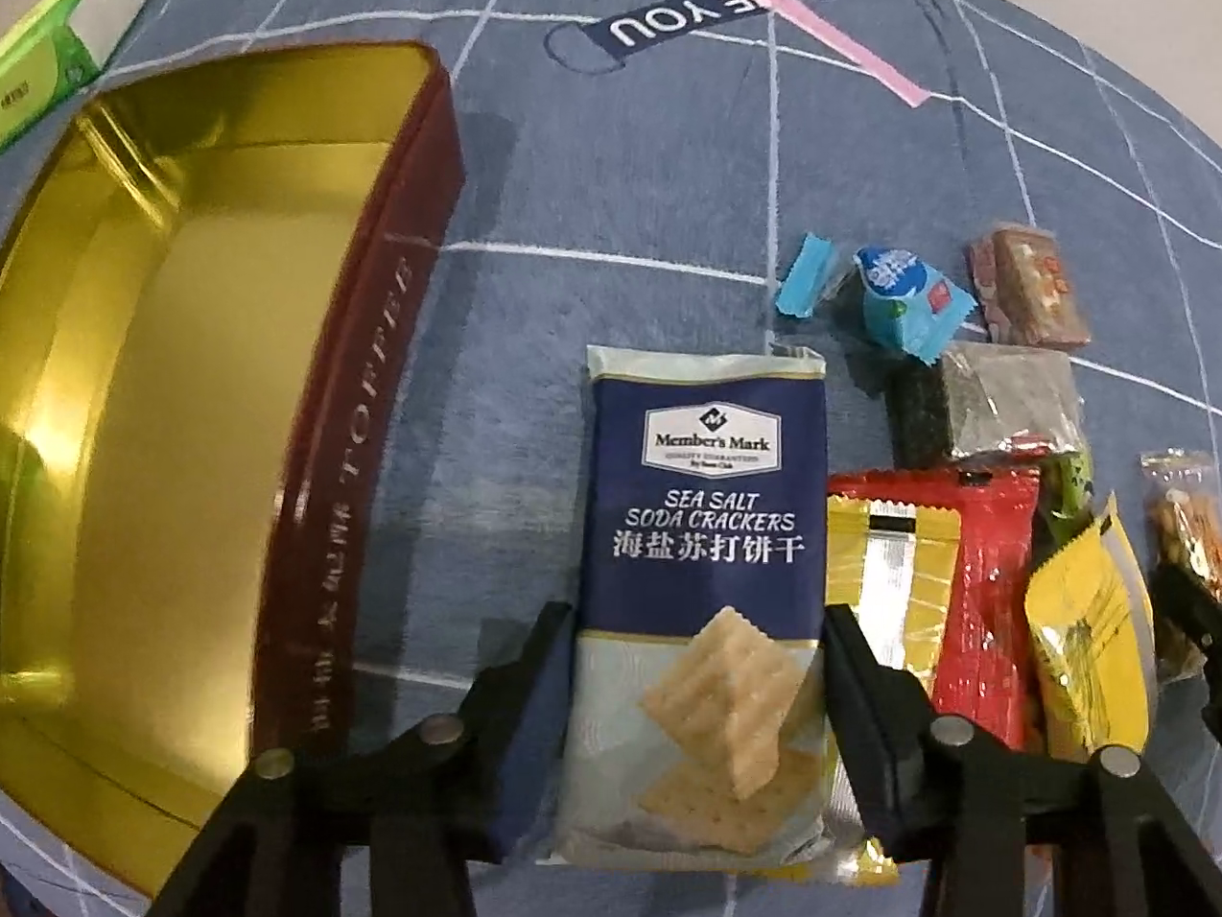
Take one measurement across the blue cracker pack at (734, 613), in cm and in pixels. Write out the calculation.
True size ≈ 4.8 cm
Opposite edges: (580, 605), (821, 618)
Size in pixels = √((821 - 580)² + (618 - 605)²) = 241 px
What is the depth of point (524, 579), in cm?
14.5
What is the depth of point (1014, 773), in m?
0.06
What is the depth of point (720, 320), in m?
0.17
